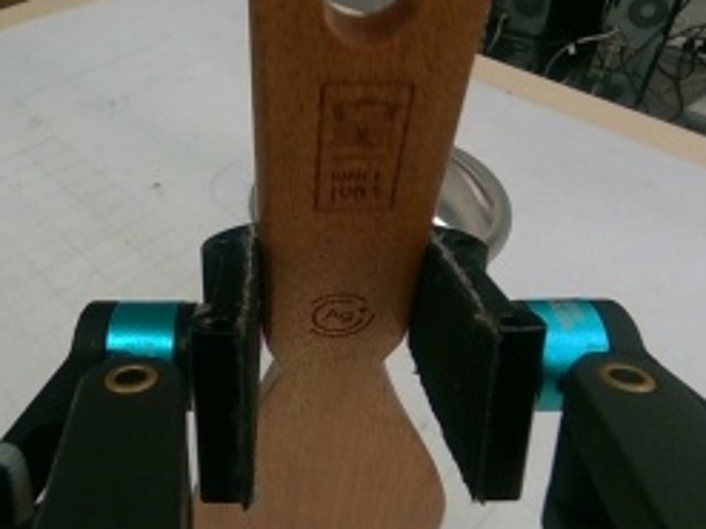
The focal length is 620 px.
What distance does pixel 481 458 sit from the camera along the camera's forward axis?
3.12 inches

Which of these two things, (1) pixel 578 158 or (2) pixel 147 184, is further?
(1) pixel 578 158

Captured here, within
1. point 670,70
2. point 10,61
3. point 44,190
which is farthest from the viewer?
point 670,70

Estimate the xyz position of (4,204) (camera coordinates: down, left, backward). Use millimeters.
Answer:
(-36, 209, -348)

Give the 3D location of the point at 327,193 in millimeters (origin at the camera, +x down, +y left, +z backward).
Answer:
(-10, 4, -83)

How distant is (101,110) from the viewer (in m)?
0.43

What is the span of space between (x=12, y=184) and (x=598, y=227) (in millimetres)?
345

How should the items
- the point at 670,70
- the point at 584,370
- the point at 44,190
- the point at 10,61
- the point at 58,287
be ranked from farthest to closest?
the point at 670,70
the point at 10,61
the point at 44,190
the point at 58,287
the point at 584,370

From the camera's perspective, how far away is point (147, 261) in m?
0.32

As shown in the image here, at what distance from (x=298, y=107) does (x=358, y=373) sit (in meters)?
0.05

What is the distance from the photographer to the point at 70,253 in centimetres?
32.2

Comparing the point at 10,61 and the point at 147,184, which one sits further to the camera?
the point at 10,61

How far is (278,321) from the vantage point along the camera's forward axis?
0.10m

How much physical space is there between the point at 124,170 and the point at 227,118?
0.09 m

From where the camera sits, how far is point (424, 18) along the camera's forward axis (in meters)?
0.07

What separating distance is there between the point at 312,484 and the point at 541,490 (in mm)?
131

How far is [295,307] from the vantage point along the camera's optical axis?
0.10 metres

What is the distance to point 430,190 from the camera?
0.286 ft

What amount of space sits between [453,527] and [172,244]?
0.20 metres

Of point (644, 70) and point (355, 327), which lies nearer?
point (355, 327)

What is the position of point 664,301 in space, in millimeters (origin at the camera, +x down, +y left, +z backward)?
(18, -148, -319)

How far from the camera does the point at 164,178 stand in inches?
14.69

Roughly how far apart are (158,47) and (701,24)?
205.2cm
